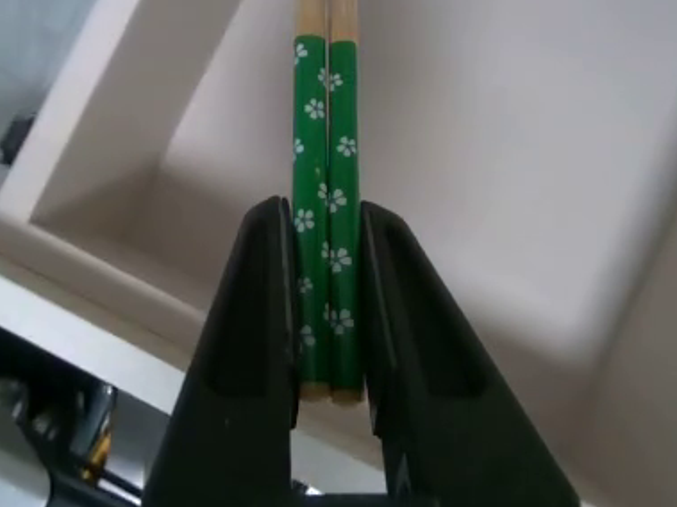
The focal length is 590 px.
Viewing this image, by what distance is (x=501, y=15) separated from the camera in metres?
0.425

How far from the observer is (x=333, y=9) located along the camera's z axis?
0.512ft

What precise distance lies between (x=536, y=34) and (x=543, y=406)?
260 mm

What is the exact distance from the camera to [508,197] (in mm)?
417

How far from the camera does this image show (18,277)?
0.232m

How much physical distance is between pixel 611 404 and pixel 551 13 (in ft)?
0.880

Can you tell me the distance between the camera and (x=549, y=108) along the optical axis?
1.390 feet

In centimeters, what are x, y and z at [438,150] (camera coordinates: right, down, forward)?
(6.9, -7.3, 42.0)

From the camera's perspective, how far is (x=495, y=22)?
0.425 m

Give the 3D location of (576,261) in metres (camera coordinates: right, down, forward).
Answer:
(0.161, 0.005, 0.417)

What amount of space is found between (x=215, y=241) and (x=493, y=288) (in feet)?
0.637

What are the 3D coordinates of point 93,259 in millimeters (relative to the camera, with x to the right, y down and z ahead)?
(-117, 3, 269)

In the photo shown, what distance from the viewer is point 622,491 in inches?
12.81

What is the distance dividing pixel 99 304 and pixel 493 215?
0.272 meters

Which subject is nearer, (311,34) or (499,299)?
(311,34)

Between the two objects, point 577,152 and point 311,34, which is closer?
point 311,34

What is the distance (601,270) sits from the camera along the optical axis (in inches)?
16.39

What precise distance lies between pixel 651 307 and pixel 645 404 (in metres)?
0.067

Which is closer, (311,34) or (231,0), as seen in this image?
(311,34)

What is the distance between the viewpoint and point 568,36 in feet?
1.394

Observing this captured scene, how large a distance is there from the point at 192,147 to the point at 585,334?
29.9cm
